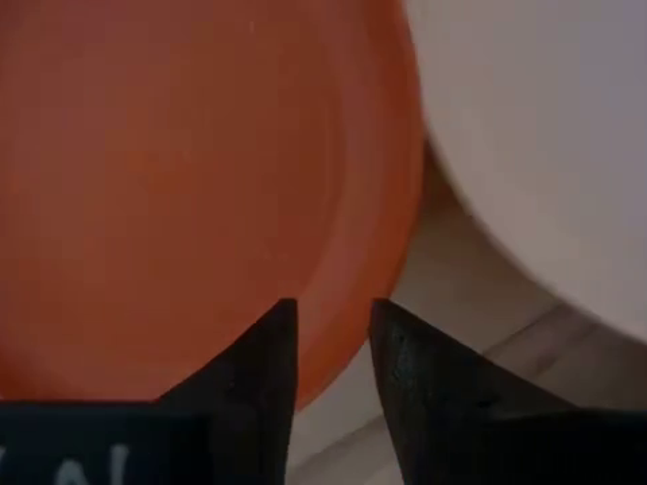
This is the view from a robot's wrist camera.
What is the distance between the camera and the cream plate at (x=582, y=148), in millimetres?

Approximately 109 mm.

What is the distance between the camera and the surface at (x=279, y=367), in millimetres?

Approximately 73 mm.

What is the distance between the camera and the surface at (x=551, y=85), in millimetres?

Approximately 109 mm.

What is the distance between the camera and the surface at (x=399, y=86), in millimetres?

Approximately 115 mm.

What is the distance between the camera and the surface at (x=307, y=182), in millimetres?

Approximately 131 mm.

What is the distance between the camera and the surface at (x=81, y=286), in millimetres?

Approximately 144 mm.

